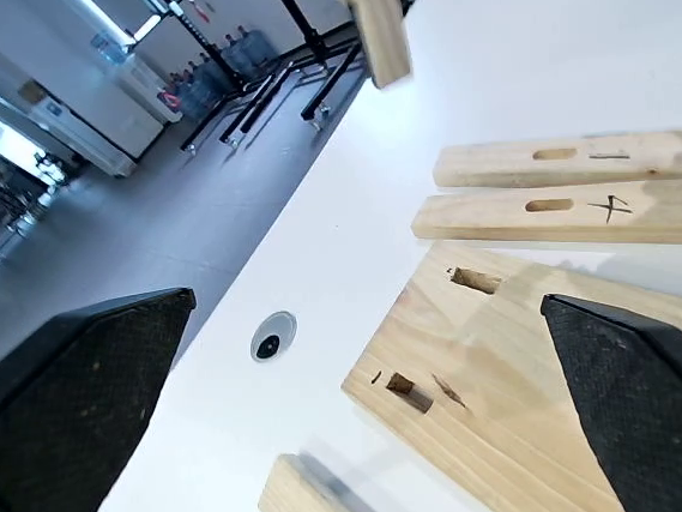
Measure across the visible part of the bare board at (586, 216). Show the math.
Real size: about 3.9 cm
Opposite edges: (585, 185), (588, 241)
Size in the image = sqrt((588 - 585)^2 + (241 - 185)^2) = 56 px
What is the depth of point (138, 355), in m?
0.073
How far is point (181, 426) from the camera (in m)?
0.368
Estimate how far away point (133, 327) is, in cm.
7.2
